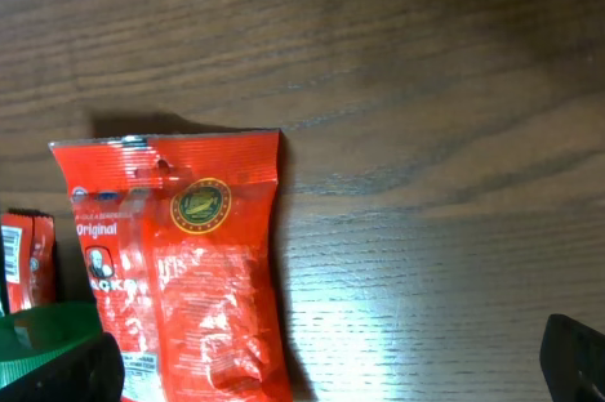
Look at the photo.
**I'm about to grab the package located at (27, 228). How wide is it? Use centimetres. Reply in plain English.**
The true width of the package located at (27, 228) is 2.8 centimeters.

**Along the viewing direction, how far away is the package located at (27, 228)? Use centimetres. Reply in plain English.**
The scene depth at the package located at (27, 228) is 24.2 centimeters.

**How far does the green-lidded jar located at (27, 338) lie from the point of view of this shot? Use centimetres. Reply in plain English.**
The depth of the green-lidded jar located at (27, 338) is 21.0 centimeters.

